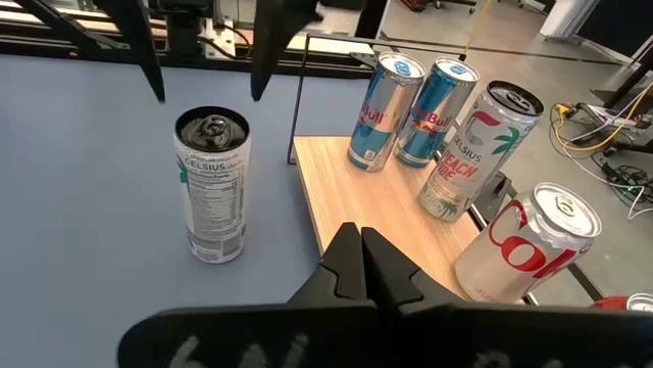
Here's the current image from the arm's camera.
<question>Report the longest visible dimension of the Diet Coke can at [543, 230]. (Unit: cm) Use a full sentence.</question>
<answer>Measured along its longest side, the Diet Coke can at [543, 230] is about 12.6 cm.</answer>
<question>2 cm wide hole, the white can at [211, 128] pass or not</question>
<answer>No</answer>
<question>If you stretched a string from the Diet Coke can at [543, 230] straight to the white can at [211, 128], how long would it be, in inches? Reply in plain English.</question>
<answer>Straight-line distance, the Diet Coke can at [543, 230] to the white can at [211, 128]: 10.2 in.</answer>
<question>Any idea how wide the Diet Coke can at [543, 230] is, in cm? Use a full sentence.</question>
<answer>In reality, the Diet Coke can at [543, 230] is 6.4 cm wide.</answer>
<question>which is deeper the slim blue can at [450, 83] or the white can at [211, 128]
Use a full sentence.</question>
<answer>Depth comparison of the slim blue can at [450, 83] and the white can at [211, 128]: the farther is the slim blue can.</answer>
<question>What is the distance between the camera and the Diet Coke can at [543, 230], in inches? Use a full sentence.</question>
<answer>From where the picture was taken, the Diet Coke can at [543, 230] is about 9.8 in away.</answer>
